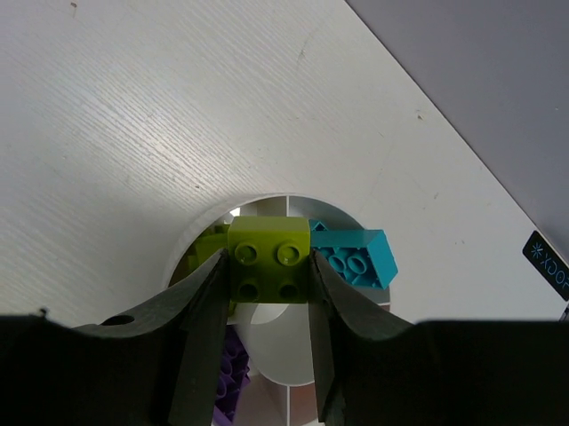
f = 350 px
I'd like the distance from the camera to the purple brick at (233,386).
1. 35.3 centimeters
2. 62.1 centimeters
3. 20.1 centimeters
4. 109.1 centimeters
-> 3. 20.1 centimeters
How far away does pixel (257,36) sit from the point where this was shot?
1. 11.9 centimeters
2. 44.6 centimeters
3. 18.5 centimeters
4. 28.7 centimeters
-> 4. 28.7 centimeters
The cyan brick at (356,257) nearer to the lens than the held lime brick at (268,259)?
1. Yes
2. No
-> 2. No
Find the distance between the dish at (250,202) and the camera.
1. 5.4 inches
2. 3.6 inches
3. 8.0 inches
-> 3. 8.0 inches
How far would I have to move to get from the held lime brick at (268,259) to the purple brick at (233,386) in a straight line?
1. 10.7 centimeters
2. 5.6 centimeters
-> 1. 10.7 centimeters
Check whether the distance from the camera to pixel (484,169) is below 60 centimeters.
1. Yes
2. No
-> 1. Yes
